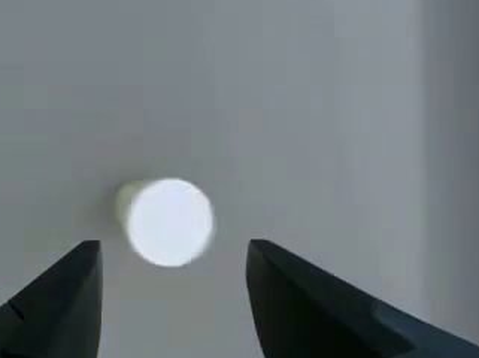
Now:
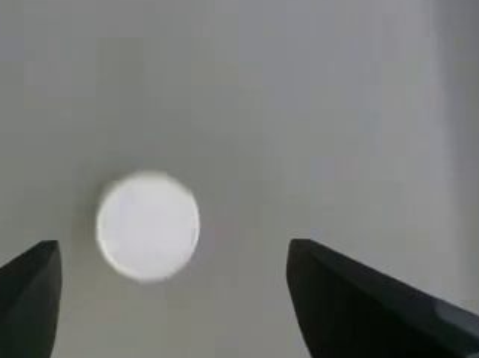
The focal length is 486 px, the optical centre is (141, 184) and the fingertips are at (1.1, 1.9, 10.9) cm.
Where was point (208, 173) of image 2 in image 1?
[215, 174]
